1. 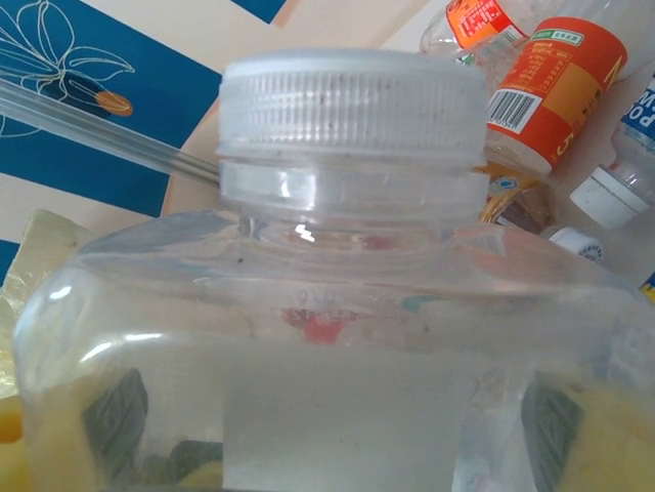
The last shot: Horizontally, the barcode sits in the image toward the right.
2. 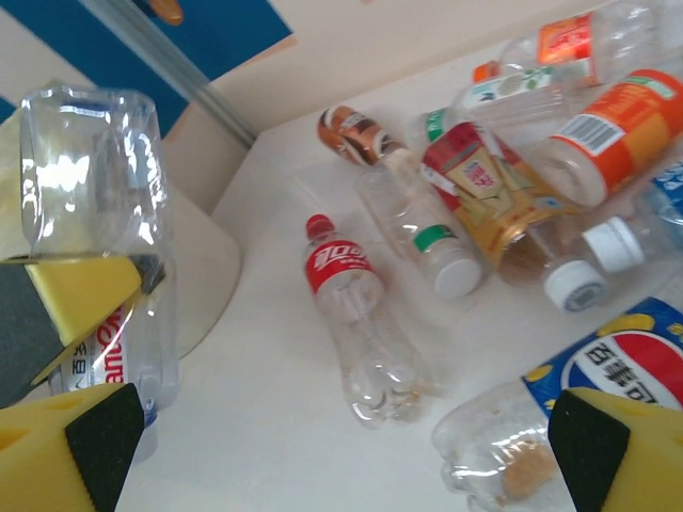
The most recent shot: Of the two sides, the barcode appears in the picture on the right.
